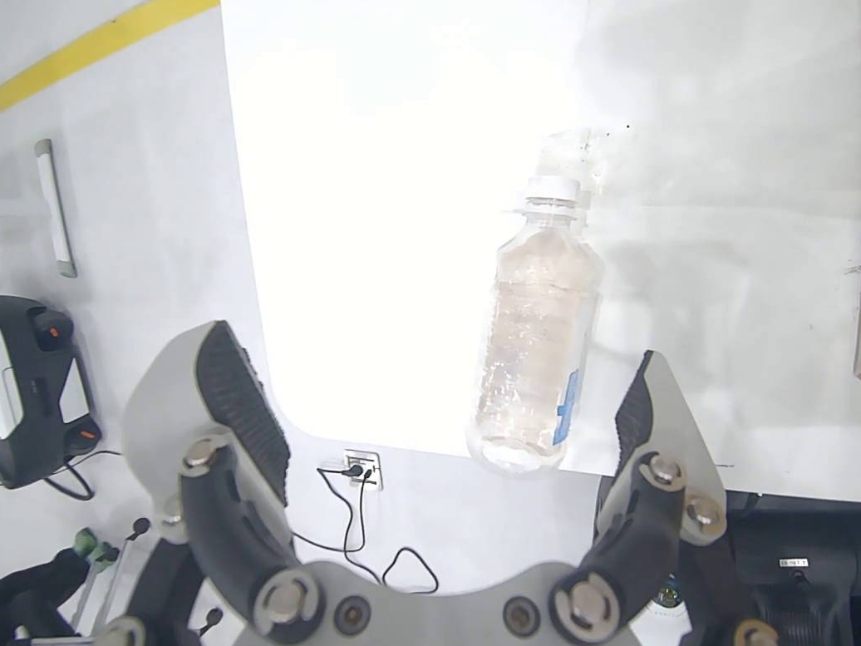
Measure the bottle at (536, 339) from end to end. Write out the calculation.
Real size ≈ 18.6 cm
Endpoints: (514, 474), (564, 177)
Size in pixels = √((564 − 514)² + (474 − 177)²) = 301 px
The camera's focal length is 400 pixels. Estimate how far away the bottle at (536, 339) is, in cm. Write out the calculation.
Distance = focal length × real size / size in pixels = 400 × 18.6 / 301 = 24.7 cm
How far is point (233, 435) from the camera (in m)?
0.090
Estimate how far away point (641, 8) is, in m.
0.216
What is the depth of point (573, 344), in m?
0.245
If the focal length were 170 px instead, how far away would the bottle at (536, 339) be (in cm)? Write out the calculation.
Distance = focal length × real size / size in pixels = 170 × 18.6 / 301 = 10.5 cm
